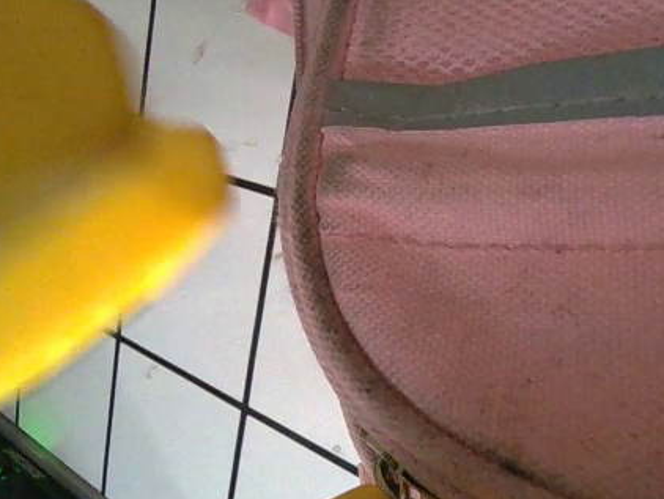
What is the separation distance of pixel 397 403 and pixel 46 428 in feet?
1.255

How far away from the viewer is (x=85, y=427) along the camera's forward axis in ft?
1.224

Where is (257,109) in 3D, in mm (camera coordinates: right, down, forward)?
(-31, -59, 274)

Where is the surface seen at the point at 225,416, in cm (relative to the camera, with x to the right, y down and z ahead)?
(-5.0, 7.9, 29.6)

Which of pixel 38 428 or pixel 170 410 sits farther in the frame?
pixel 38 428

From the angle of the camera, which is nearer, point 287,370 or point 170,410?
point 287,370

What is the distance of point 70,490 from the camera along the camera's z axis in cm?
38.7

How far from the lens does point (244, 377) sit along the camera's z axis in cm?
28.6

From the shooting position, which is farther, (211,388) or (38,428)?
(38,428)

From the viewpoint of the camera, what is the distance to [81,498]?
14.99 inches

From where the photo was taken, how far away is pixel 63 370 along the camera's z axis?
1.257 feet

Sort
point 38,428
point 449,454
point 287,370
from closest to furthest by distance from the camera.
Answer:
point 449,454, point 287,370, point 38,428

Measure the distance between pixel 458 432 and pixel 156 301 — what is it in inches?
10.39

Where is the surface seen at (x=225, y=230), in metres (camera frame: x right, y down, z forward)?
(-0.048, -0.008, 0.289)

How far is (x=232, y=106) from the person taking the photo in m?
0.284

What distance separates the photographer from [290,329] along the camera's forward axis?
10.51 inches

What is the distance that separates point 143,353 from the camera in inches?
13.12

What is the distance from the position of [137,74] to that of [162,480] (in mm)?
208

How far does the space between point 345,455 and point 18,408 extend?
0.898ft

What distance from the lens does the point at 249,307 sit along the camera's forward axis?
0.927 feet

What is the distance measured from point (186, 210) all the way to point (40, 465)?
369 mm

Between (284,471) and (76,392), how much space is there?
0.166 m

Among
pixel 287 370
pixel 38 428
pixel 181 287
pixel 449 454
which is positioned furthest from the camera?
pixel 38 428
